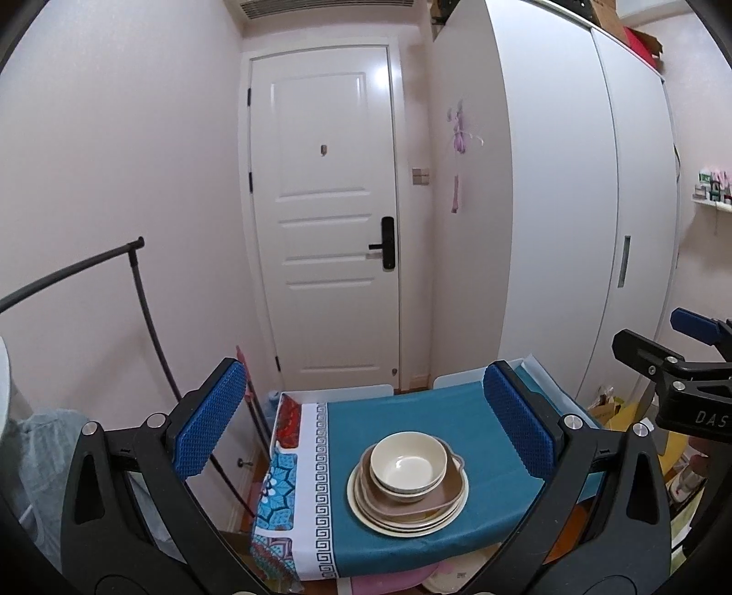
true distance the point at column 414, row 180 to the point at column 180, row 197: 99.3 cm
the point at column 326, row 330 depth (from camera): 145.9 cm
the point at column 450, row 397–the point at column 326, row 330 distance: 96.1 cm
